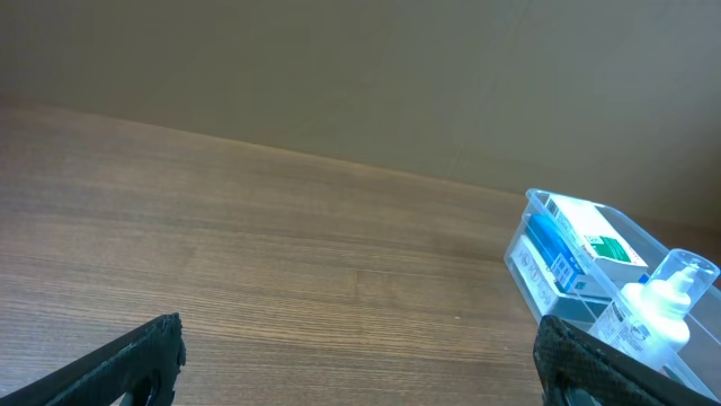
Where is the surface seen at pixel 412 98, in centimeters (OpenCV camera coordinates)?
(8.1, -16.7, 58.0)

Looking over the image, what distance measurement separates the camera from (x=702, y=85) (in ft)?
1.99

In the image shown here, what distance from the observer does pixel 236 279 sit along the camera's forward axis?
0.34m

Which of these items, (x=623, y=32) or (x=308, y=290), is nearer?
(x=308, y=290)

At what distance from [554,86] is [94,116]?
2.344ft

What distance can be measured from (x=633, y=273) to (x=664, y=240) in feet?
1.48

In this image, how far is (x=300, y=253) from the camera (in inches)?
15.40

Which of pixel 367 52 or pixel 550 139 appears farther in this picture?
pixel 550 139

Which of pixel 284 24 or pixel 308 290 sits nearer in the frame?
pixel 308 290

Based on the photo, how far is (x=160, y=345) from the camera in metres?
0.09

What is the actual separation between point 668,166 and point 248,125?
773 millimetres

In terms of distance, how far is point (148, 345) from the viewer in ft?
0.26

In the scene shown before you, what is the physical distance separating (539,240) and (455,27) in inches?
12.78

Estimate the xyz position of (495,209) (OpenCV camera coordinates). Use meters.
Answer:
(0.224, 0.008, 0.614)

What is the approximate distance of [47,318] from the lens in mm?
259

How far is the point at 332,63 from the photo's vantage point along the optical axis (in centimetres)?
54.2

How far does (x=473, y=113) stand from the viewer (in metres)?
0.60
